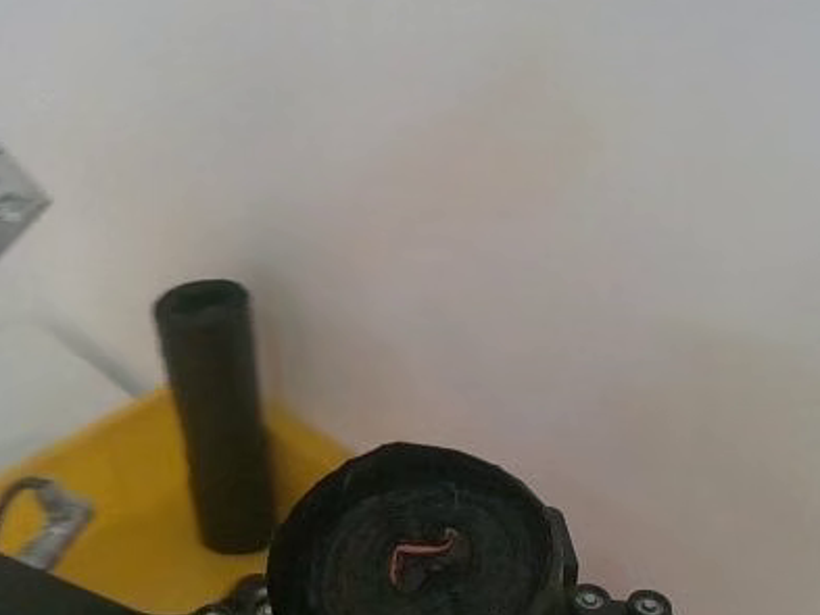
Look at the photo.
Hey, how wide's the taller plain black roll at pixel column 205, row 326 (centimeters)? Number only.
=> 3.8
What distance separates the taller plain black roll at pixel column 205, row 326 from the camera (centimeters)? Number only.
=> 37.7
